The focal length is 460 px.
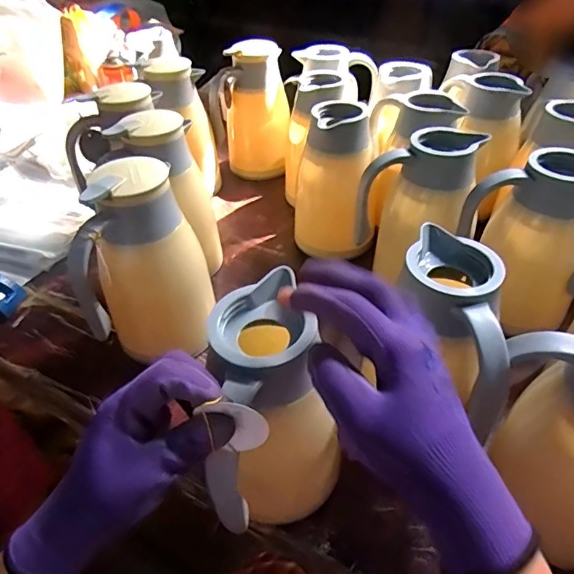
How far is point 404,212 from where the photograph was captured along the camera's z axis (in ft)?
2.159

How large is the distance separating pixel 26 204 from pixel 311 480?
2.738 ft

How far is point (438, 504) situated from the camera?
230 mm

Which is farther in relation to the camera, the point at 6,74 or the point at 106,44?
the point at 106,44

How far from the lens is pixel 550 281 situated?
23.84 inches

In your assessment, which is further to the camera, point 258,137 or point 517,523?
point 258,137

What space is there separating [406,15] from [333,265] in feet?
7.487

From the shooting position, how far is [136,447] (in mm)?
279

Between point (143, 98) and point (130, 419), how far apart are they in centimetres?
59.6

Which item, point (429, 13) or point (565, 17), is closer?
point (565, 17)

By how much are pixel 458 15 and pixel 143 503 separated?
2500 millimetres

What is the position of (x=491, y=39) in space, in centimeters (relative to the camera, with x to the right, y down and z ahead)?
(59.4, -71.8, 134.7)

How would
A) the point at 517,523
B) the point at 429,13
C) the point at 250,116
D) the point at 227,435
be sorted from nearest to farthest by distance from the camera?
1. the point at 517,523
2. the point at 227,435
3. the point at 250,116
4. the point at 429,13

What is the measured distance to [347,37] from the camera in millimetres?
2192

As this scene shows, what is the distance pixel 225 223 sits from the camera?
2.842 feet

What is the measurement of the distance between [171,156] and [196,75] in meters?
0.290

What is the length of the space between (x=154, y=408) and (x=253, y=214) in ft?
2.185

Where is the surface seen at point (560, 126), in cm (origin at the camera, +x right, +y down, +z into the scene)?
(39.8, -23.4, 67.8)

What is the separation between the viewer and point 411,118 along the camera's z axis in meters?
0.728

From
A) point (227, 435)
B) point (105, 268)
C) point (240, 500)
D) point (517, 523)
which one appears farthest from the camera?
point (105, 268)

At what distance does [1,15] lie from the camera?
37.42 inches

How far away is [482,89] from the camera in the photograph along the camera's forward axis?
0.768 m

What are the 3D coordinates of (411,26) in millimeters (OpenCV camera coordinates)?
(587, -1226, 2190)
